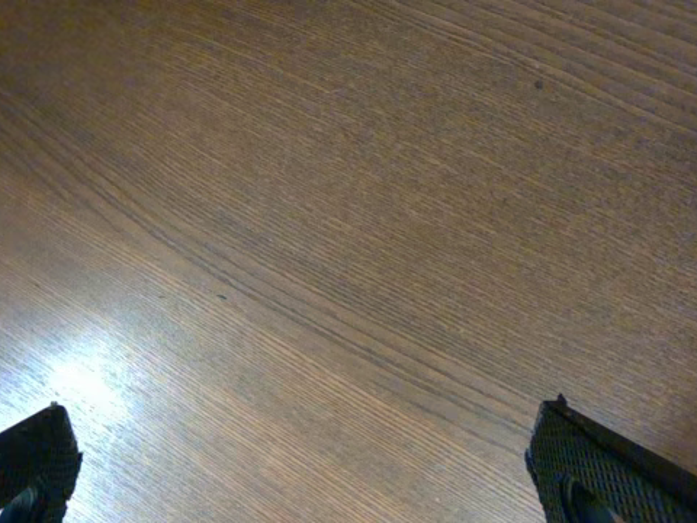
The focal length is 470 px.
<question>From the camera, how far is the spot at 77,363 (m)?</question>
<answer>Maybe 0.285 m.</answer>
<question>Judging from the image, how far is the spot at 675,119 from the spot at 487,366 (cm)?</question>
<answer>About 14.0 cm apart.</answer>
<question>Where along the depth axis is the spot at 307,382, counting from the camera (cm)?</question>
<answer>The depth is 25.6 cm.</answer>
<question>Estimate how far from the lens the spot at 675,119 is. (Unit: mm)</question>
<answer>The depth is 221 mm.</answer>
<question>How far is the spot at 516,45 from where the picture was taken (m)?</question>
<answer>0.233 m or so.</answer>
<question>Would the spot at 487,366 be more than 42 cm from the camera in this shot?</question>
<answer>No</answer>
